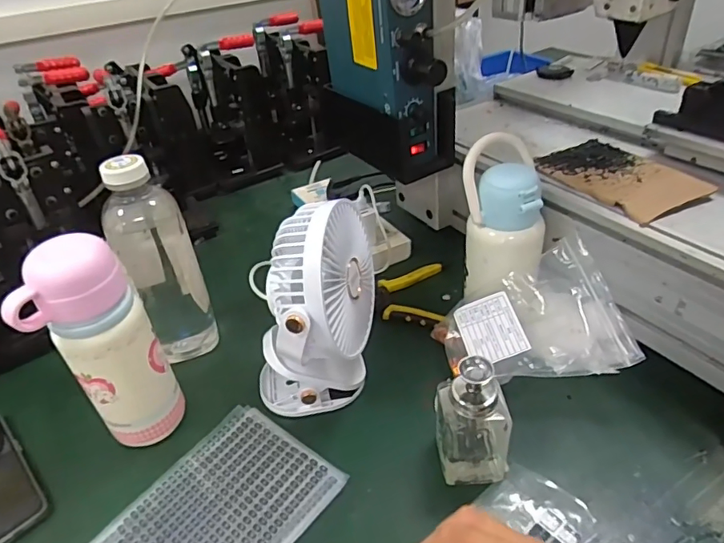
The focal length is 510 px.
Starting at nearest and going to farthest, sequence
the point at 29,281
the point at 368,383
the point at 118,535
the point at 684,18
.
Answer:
1. the point at 29,281
2. the point at 118,535
3. the point at 368,383
4. the point at 684,18

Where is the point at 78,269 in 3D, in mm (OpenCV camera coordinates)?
(-219, -2, 390)

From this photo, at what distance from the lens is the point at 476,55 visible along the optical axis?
101.2 centimetres

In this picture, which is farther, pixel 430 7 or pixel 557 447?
pixel 430 7

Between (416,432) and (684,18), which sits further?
(684,18)

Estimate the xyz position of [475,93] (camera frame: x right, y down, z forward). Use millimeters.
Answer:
(229, -360, 1024)

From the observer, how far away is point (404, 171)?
603mm

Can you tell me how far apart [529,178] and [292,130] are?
0.656m

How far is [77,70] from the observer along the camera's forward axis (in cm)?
79.3

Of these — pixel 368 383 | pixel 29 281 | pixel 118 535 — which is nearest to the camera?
pixel 29 281

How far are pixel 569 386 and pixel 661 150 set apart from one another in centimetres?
30.9

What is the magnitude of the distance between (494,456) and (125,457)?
0.347m

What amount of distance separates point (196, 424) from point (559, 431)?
1.172 ft

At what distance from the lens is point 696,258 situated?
435mm

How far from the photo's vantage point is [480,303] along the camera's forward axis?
0.554 m

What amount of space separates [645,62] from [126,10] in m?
0.906

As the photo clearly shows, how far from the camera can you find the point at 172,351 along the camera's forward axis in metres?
0.608

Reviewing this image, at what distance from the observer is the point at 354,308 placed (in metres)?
0.471

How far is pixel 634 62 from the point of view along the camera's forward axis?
33.41 inches

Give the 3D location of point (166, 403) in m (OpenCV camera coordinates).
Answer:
(-0.189, 0.127, 0.488)

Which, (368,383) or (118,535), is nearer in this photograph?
(118,535)

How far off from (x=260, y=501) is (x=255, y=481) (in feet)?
0.067

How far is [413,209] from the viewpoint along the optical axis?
755 mm
